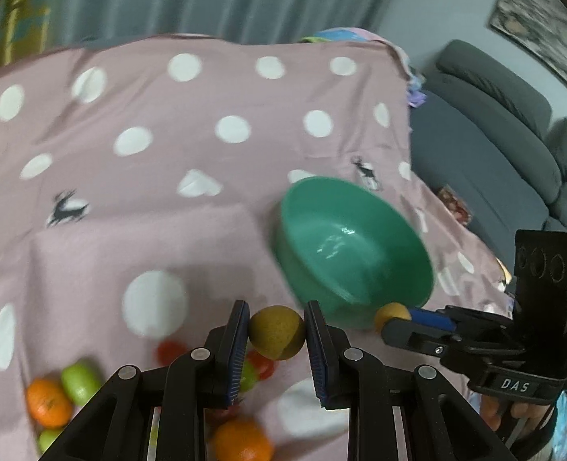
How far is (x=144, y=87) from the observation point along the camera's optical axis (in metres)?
0.38

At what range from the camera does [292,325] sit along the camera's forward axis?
10.9cm

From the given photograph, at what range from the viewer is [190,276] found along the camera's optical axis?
0.810 ft

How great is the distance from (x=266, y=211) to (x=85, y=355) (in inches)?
11.80

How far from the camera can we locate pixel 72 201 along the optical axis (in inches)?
10.08

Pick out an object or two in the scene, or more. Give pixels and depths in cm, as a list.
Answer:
- round yellow-brown fruit (277, 333): 10.5 cm
- polka-dot pink cloth (151, 194): 31.4 cm

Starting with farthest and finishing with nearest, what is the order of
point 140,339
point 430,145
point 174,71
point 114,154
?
point 430,145 > point 174,71 > point 114,154 > point 140,339

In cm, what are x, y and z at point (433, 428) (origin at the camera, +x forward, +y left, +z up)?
(3.9, -3.9, -5.0)

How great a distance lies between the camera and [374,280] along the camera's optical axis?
33.7 centimetres

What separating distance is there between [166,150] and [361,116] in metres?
0.46

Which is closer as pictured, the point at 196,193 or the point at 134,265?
the point at 134,265

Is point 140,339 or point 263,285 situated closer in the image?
point 140,339

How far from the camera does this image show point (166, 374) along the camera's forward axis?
0.221 feet

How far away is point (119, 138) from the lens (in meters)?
0.36

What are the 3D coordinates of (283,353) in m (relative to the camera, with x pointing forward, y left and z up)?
(0.105, 0.000, -0.057)

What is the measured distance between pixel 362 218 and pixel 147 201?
31.4 centimetres

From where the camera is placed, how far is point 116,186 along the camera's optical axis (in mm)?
304

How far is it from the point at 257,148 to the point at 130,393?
1.560ft
